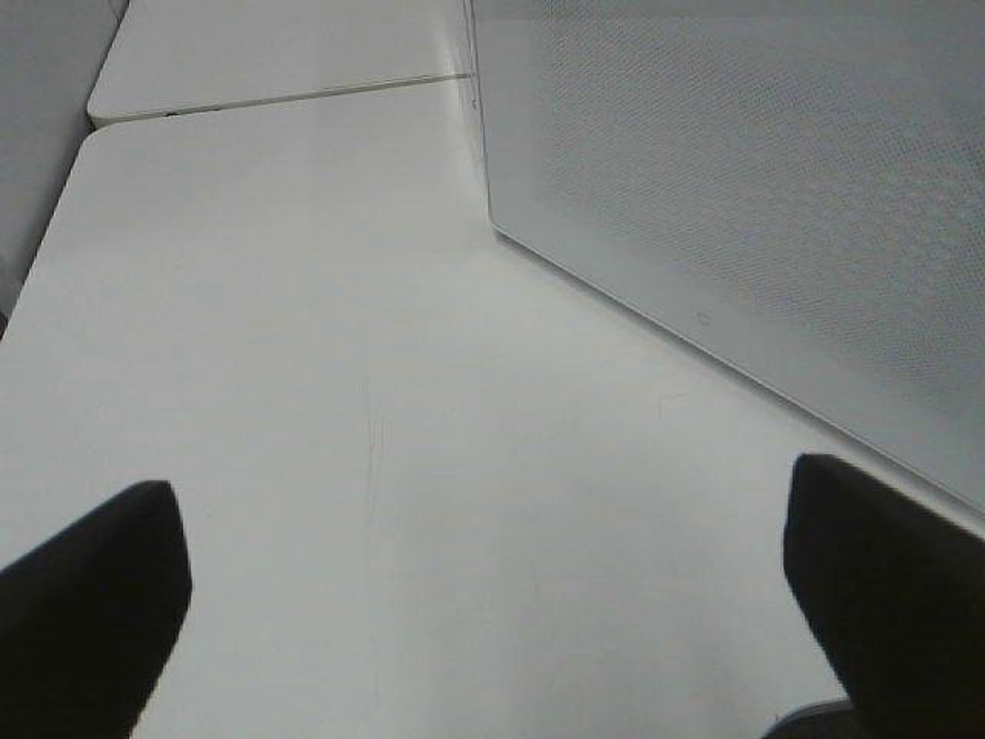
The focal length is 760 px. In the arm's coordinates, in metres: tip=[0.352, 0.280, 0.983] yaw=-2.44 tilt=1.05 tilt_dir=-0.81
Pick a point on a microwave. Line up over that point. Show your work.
Microwave: pixel (757, 170)
Where the gripper would land: below the image
Error right in the image ≈ 0.113 m
Error up in the image ≈ 0.229 m
Image right, in the arm's axes = (cos(yaw), sin(yaw)) = (cos(-2.44), sin(-2.44)) = (-0.764, -0.645)
Image up, in the arm's axes = (-sin(yaw), cos(yaw)) = (0.645, -0.764)
Move = error right · image right + error up · image up = 0.113 · (-0.764, -0.645) + 0.229 · (0.645, -0.764) = (0.061, -0.248) m
Target = tip + move = (0.352, 0.280) + (0.061, -0.248) = (0.413, 0.032) m
Length of the move = √(0.061² + (-0.248)²) = 0.255 m
Lined up to begin with (within 0.02 m)? 0.255 ≥ 0.02, so no
